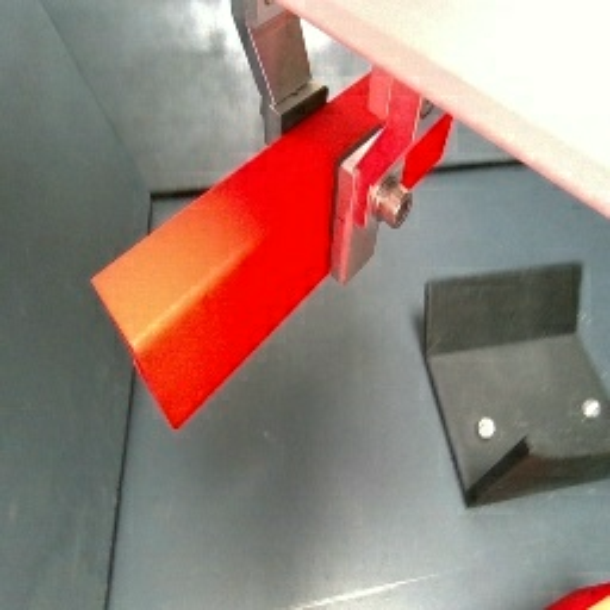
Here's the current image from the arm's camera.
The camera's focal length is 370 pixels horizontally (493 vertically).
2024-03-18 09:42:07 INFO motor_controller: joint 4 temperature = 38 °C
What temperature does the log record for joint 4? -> The log records a temperature of 38 °C for joint 4.
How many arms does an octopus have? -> An octopus has eight arms.
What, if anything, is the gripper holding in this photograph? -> The gripper is holding a glossy red bar with flat sides.
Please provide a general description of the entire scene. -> A metal gripper grasps a glossy red bar above a grey-blue surface bordered by grey walls. A black piece with raised edges is fastened to the surface on the right, and a pale panel crosses the upper right corner. A small part of something red is visible in the lower right corner.
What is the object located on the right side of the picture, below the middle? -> It is a black bracket-like piece with raised edges and two shiny fasteners.
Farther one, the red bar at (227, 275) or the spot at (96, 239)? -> the spot at (96, 239)
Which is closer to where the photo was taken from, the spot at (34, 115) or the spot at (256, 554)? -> the spot at (256, 554)
